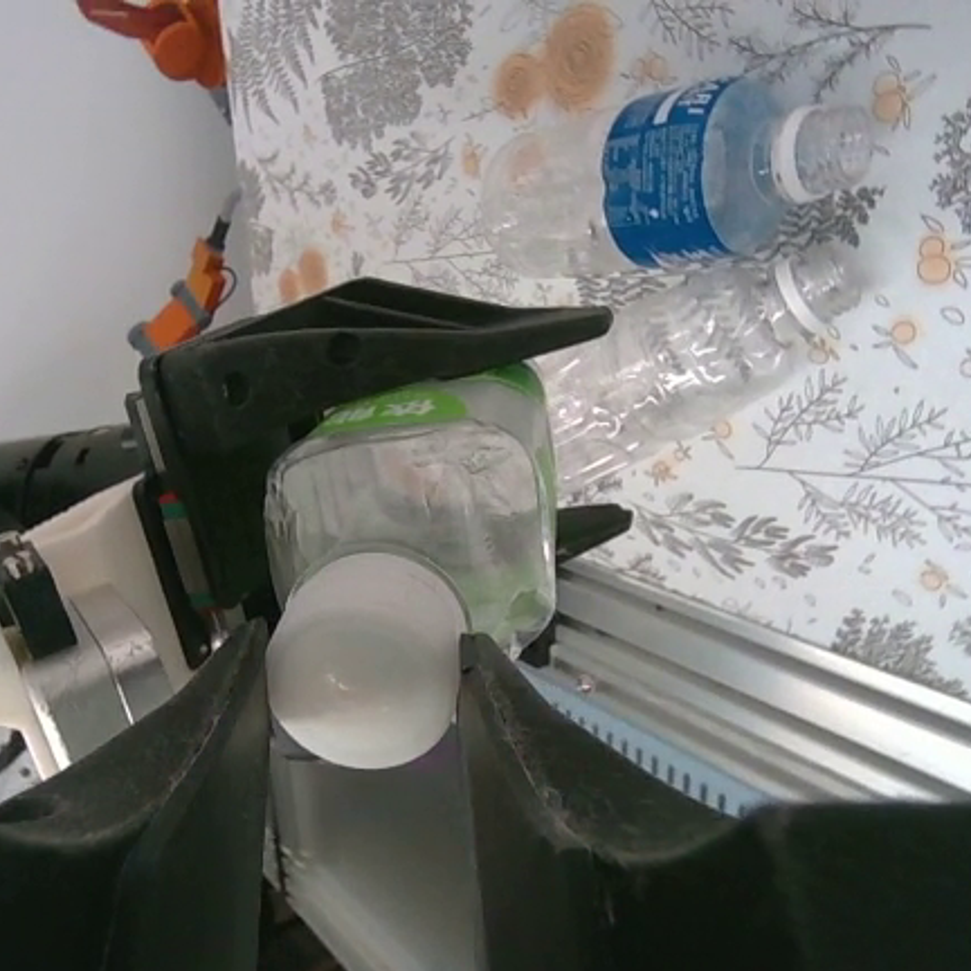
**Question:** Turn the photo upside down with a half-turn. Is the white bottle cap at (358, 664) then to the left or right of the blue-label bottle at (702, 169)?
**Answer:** right

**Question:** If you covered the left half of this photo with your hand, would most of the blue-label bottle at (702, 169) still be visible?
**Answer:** yes

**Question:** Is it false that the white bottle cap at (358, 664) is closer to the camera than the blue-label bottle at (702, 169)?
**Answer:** no

